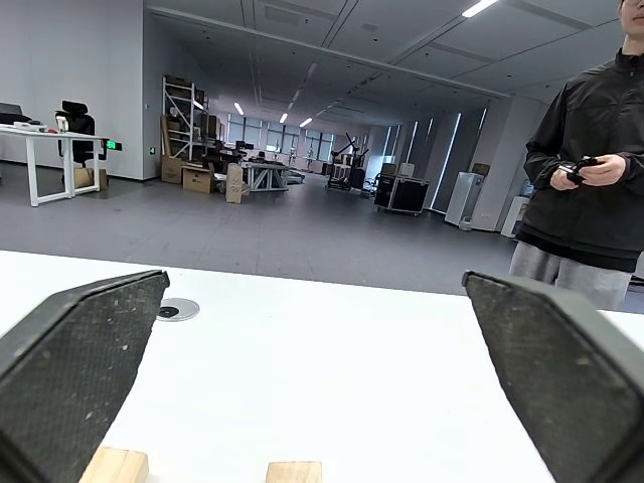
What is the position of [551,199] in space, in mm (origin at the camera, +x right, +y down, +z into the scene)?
(848, -224, 1110)

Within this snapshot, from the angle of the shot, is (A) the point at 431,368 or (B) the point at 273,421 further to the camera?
(A) the point at 431,368

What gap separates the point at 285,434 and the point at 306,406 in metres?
0.035

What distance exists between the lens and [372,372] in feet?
1.110

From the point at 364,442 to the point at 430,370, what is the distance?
14.0cm

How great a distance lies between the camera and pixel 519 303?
7.0cm

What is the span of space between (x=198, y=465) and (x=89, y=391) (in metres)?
0.189

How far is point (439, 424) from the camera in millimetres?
288

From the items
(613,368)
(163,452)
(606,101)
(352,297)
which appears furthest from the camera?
(606,101)

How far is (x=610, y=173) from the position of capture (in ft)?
2.842

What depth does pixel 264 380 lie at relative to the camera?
0.994 ft

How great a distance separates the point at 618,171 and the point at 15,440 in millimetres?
1245

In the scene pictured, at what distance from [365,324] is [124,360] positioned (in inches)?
14.83

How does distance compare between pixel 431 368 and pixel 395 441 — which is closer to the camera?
pixel 395 441

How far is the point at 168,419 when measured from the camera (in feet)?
0.814

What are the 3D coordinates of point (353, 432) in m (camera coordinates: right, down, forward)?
(0.031, 0.147, 0.264)

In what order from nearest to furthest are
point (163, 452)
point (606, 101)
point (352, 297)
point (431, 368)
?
point (163, 452), point (431, 368), point (352, 297), point (606, 101)

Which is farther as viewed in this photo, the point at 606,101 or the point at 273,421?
the point at 606,101

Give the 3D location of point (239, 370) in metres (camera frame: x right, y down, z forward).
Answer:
(-0.079, 0.111, 0.310)

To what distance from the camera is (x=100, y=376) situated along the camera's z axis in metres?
0.073

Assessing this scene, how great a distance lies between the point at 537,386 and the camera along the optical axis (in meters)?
0.068

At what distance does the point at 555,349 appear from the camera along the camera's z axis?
0.212 feet

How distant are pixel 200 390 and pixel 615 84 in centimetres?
143.3
